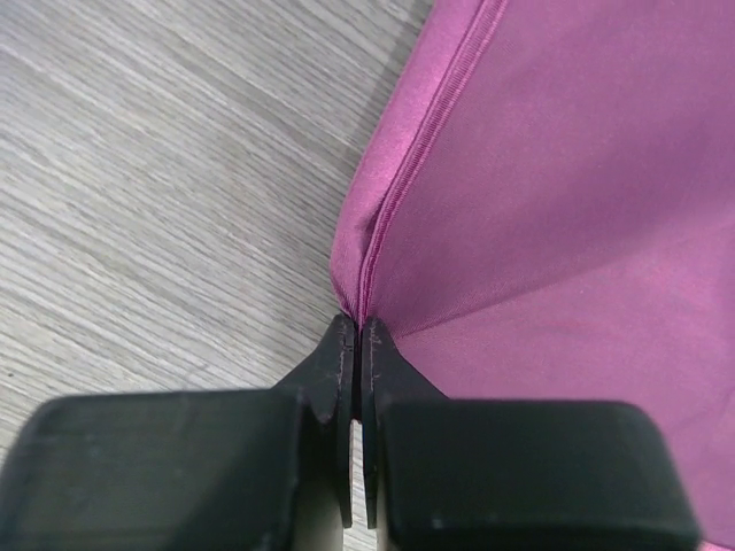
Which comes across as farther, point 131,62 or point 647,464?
point 131,62

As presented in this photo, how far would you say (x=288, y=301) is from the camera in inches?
5.81

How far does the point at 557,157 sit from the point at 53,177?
0.496ft

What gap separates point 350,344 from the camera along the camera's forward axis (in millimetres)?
116

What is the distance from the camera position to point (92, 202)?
0.13m

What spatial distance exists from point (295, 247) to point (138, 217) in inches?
1.90

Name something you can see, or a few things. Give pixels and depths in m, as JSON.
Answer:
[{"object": "napkin", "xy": [551, 207], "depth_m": 0.141}]

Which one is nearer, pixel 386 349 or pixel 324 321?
pixel 386 349

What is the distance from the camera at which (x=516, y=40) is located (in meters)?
0.13

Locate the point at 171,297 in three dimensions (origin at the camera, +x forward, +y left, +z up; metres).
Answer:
(0.145, 0.064, -0.007)

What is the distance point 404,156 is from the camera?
0.14m

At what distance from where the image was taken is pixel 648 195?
5.62 inches

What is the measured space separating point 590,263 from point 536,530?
0.14 meters

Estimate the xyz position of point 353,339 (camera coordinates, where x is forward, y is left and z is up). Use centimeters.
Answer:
(12.2, 0.4, -1.7)

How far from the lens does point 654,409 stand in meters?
0.17

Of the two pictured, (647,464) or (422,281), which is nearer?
(647,464)

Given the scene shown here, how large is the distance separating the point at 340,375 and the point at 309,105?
0.262ft

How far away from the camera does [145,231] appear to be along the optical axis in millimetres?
138
